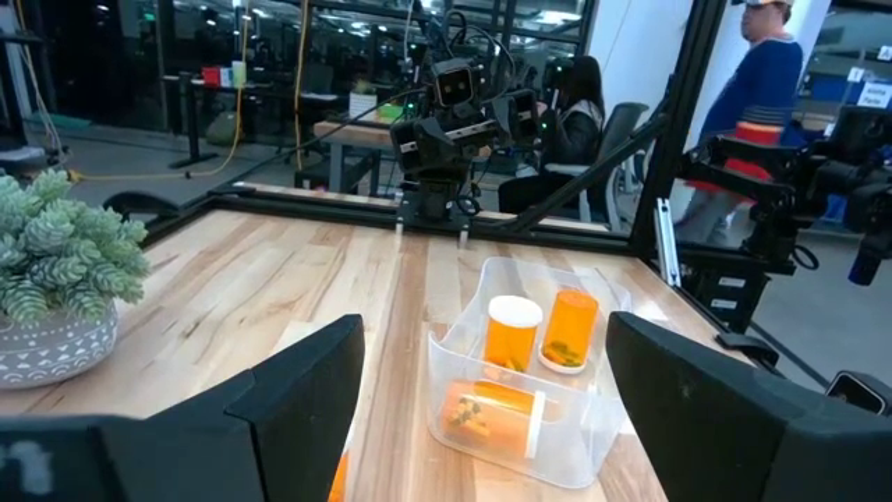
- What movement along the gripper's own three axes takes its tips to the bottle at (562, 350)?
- Right: 96 mm; down: 175 mm; forward: 276 mm
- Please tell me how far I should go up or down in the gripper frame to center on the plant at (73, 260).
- Down: 50 mm
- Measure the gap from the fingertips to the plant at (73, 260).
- 328 mm
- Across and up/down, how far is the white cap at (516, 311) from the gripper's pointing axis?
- Right: 46 mm; down: 121 mm
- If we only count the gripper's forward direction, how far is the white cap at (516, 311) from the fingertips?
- 251 mm
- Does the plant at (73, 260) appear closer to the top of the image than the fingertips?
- Yes
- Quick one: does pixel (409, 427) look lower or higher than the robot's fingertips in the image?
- Lower
